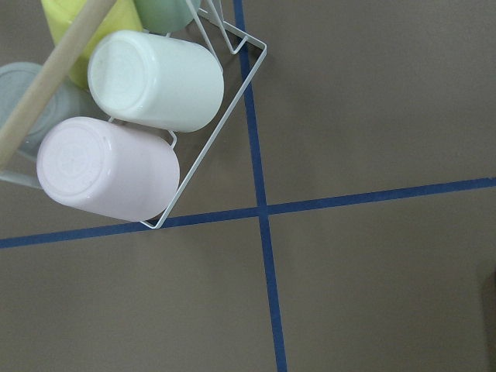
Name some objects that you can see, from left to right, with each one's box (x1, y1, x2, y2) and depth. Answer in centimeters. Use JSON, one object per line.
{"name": "wooden stick", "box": [0, 0, 116, 171], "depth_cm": 22.4}
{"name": "white cup", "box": [0, 62, 105, 160], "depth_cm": 24.9}
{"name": "white cup", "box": [36, 117, 179, 222], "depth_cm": 22.4}
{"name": "yellow cup", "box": [41, 0, 143, 88], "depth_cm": 24.2}
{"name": "white cup", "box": [88, 30, 224, 132], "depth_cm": 23.2}
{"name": "green cup", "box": [135, 0, 201, 35], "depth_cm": 30.9}

